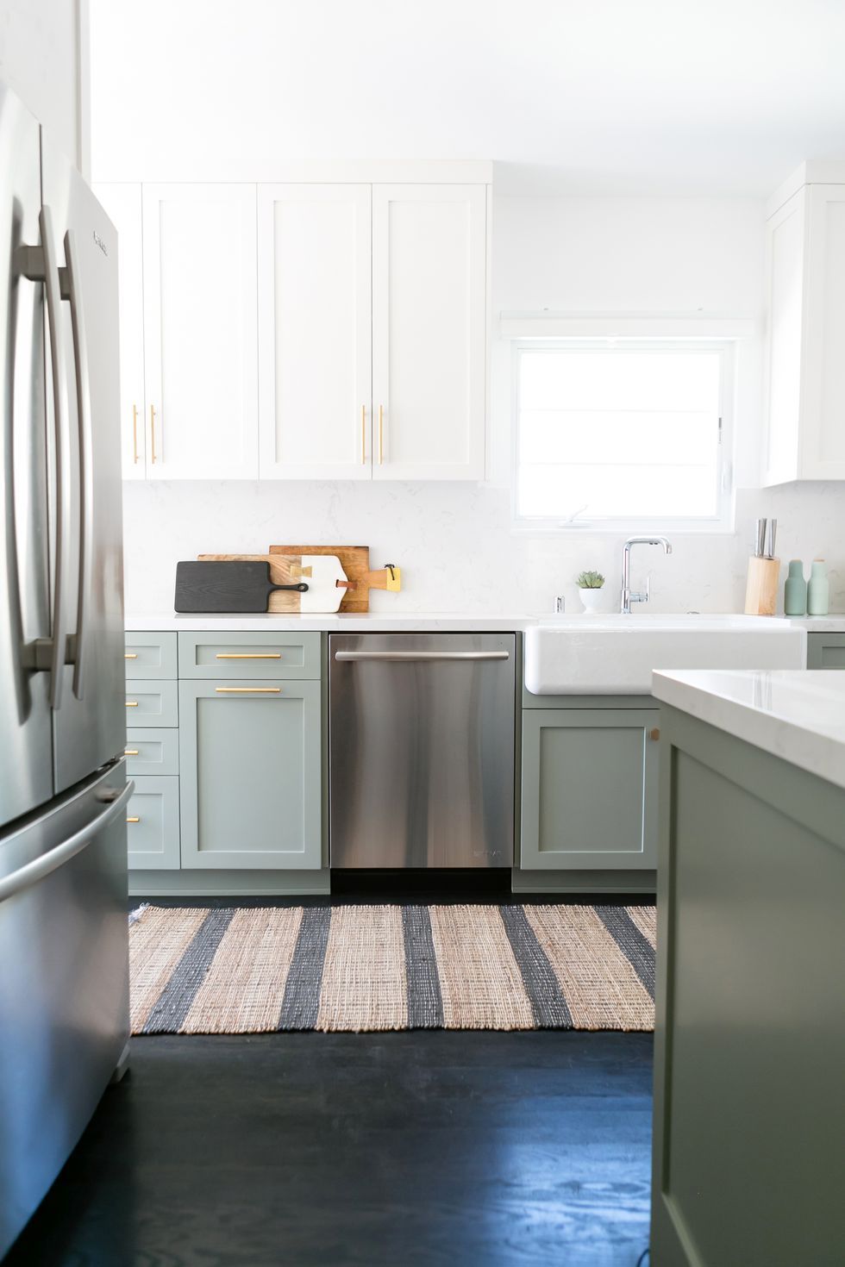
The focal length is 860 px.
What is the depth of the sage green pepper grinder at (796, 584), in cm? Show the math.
Edges: (795, 559), (795, 617)
True size: about 21.9 cm
Size in the image = 617 - 559 = 58 px
Depth = focal length * true size / size in the image = 860 * 21.9 / 58 = 324.7 cm
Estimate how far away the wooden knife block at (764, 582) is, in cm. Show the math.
Edges: (765, 557), (759, 616)
True size: about 22.5 cm
Size in the image = sqrt((765 - 759)^2 + (616 - 557)^2) = 59 px
Depth = focal length * true size / size in the image = 860 * 22.5 / 59 = 328.0 cm
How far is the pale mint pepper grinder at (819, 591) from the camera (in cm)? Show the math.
Edges: (818, 559), (818, 616)
True size: about 21.8 cm
Size in the image = 616 - 559 = 57 px
Depth = focal length * true size / size in the image = 860 * 21.8 / 57 = 328.9 cm
